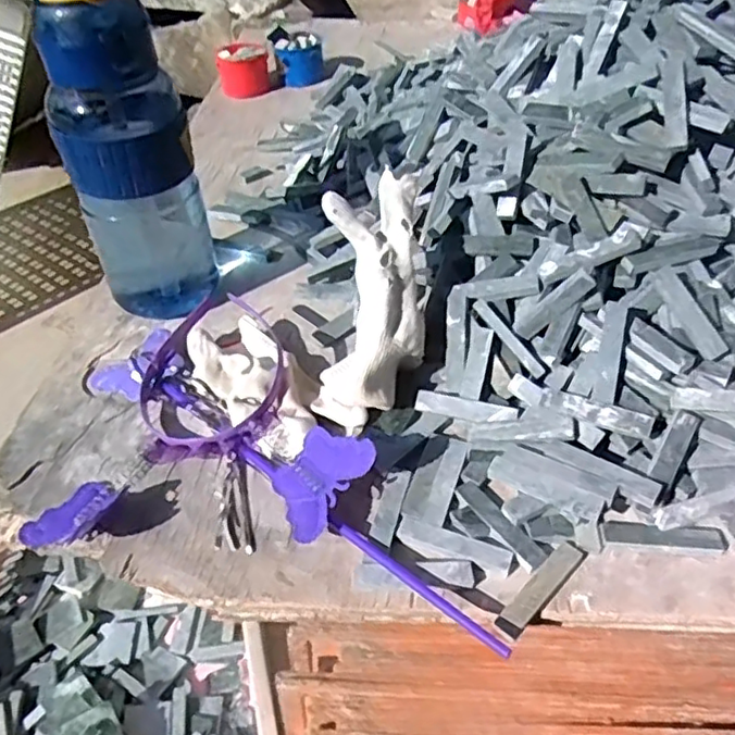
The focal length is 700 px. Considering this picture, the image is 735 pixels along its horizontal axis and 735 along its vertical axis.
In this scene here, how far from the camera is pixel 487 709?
1.590 feet

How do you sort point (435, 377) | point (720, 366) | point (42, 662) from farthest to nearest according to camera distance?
point (42, 662) > point (435, 377) > point (720, 366)

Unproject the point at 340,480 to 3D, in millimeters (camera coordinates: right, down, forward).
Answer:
(-14, 61, 378)

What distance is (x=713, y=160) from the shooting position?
465mm

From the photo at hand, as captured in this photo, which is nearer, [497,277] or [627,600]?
[627,600]

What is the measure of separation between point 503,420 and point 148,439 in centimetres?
21.8

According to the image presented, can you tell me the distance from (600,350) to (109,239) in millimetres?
332

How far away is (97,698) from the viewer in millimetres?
725

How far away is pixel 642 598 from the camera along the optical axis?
1.176 feet

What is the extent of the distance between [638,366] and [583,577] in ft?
0.410

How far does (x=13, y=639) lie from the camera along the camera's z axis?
792mm

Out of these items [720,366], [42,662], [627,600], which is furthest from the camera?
[42,662]

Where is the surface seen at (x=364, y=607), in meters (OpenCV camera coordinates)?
(-0.001, 0.125, 0.364)

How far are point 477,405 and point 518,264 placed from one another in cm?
10.1

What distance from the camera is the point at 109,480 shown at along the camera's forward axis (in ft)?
1.366

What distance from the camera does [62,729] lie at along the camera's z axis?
69.0 centimetres

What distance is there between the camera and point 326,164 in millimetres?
658

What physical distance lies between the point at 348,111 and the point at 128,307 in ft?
1.126

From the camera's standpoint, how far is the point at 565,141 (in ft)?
1.495

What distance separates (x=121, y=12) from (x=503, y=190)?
0.821 feet

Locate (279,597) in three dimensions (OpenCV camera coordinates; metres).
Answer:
(-0.046, 0.120, 0.366)

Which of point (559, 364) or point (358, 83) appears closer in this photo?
point (559, 364)
